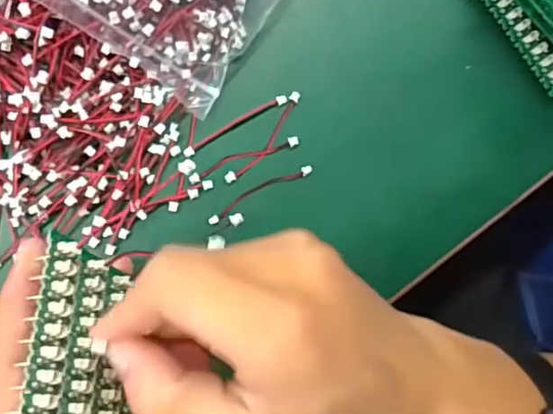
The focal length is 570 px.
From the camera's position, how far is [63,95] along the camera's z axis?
0.874 feet

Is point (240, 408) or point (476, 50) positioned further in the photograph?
point (476, 50)

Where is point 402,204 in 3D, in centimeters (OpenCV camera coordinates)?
(6.8, -0.2, 30.4)

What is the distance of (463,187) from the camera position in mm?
302

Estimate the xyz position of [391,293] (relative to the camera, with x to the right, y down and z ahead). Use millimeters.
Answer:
(60, 45, 296)

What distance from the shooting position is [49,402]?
0.184 meters

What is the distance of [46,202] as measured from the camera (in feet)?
0.886

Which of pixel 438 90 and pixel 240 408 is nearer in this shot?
pixel 240 408

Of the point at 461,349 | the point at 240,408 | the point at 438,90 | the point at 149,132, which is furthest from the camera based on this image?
the point at 438,90

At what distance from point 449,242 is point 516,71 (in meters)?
0.098

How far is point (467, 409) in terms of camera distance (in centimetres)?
20.2

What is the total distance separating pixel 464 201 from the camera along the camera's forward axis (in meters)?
0.301

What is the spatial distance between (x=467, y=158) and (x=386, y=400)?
16.5cm

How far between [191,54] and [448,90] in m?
0.137

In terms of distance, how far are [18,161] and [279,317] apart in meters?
0.175

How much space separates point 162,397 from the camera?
175mm

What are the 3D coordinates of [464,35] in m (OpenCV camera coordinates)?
(0.100, -0.092, 0.296)

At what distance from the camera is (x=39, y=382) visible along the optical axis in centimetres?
18.6

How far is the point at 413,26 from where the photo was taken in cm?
30.0

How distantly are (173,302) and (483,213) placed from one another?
19.7cm

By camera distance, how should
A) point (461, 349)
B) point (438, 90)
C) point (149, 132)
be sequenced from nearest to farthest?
point (461, 349) < point (149, 132) < point (438, 90)

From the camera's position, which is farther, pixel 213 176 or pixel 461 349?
pixel 213 176

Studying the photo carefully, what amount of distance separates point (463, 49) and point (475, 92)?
2.4 centimetres
